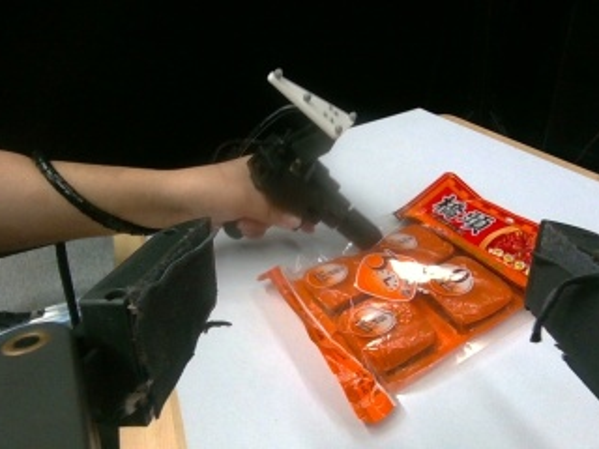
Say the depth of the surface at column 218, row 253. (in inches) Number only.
17.6
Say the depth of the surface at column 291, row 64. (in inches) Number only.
48.5
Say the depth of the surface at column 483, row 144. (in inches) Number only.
22.5
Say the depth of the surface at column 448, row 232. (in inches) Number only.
15.1
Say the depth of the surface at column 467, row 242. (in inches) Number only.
14.6
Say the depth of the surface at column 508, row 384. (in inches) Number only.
10.6
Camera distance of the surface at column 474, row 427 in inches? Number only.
9.8
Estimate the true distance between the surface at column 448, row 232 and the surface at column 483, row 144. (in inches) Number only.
10.1
